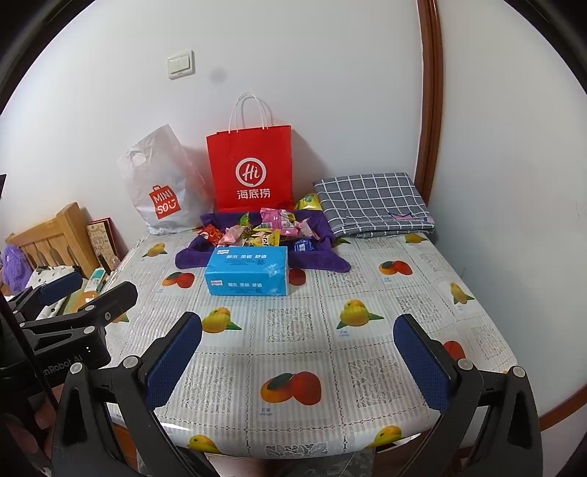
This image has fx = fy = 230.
Query: Checking: how far is the red paper bag at (251, 171) from my camera right now? Reply in plain English.
Result: Maybe 58.3cm.
Query: Judging by depth only, is the blue tissue pack at (247, 272) nearer to the viewer than the folded checked cloth at (374, 204)?
Result: yes
Query: Where along the depth axis is the purple cloth at (190, 257), counting from the camera? Reply in plain English.
Result: That's 48.3cm.
Query: Camera distance of the white Miniso bag at (161, 187)? Reply in plain English.
Result: The depth is 54.0cm.
Query: is pixel (452, 158) closer than 100cm to the camera
Result: yes
